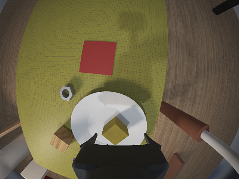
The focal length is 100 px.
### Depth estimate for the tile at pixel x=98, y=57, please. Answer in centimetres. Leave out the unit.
24.5

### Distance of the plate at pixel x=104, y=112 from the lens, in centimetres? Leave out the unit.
26.2

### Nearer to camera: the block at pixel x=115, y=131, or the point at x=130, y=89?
block at pixel x=115, y=131

